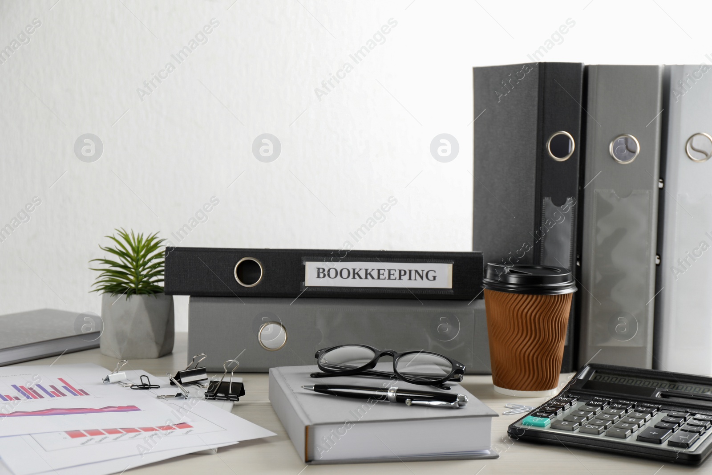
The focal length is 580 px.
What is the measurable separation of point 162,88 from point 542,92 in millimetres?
958

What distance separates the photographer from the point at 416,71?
4.60ft

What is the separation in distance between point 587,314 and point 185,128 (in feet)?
3.30

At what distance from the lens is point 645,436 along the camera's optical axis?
1.42ft

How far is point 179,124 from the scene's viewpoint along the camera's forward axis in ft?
4.41

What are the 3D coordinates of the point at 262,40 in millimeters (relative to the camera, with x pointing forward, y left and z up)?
(1353, 219, 459)

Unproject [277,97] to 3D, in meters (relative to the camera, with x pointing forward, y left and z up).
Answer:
(1.36, 0.18, 0.33)

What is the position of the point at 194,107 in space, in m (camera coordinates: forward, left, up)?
(1.34, 0.38, 0.30)

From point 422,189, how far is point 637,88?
2.57 ft

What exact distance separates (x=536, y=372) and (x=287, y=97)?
96 centimetres

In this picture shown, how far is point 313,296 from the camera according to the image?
666 mm

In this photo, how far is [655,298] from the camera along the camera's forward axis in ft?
2.19

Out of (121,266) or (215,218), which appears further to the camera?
(215,218)

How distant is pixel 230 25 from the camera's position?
4.43 feet

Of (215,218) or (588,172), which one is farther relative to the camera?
(215,218)

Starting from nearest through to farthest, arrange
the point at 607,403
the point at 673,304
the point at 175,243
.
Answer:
the point at 607,403 → the point at 673,304 → the point at 175,243

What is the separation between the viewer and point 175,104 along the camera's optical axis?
1343mm

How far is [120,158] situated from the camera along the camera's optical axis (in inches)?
52.6

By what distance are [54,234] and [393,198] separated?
0.79 metres

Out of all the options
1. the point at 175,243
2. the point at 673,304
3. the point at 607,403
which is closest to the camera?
the point at 607,403

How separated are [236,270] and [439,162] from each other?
34.6 inches

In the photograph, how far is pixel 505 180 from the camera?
0.71 meters

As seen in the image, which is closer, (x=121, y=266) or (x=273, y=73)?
(x=121, y=266)
